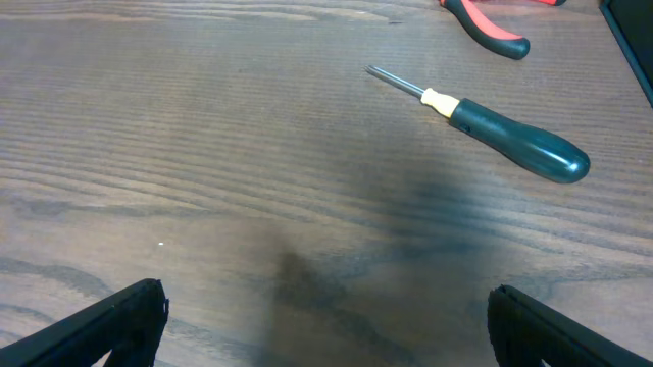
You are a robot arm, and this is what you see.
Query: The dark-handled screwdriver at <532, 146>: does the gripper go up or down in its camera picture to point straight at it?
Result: Up
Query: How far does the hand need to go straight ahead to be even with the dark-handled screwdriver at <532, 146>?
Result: 10.1 centimetres
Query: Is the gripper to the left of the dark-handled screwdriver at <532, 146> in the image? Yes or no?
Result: Yes
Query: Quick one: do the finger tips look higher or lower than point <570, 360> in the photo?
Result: Higher
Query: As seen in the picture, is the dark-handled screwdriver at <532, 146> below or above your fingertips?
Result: Above
